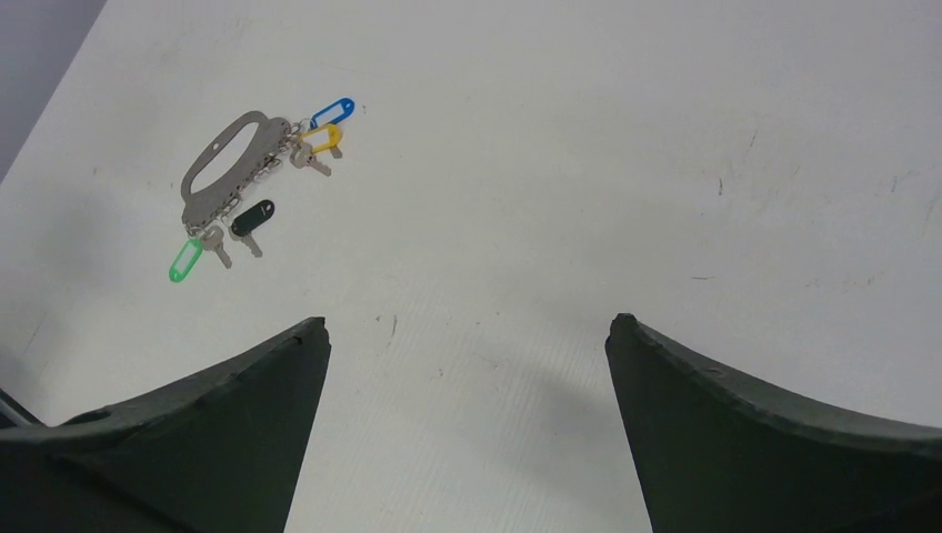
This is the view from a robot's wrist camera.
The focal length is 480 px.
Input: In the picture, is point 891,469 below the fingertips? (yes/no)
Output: Yes.
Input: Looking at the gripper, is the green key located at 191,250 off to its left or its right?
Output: Easy: left.
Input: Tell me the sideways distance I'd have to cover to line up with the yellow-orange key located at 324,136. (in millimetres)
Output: Approximately 142 millimetres to the left.
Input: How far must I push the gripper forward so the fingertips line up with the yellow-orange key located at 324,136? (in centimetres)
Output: 31.6 centimetres in the pointing direction.
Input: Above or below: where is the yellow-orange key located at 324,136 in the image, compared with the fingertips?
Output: In the image, the yellow-orange key located at 324,136 is above the fingertips.
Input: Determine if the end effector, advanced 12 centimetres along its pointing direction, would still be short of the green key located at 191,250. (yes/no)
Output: yes
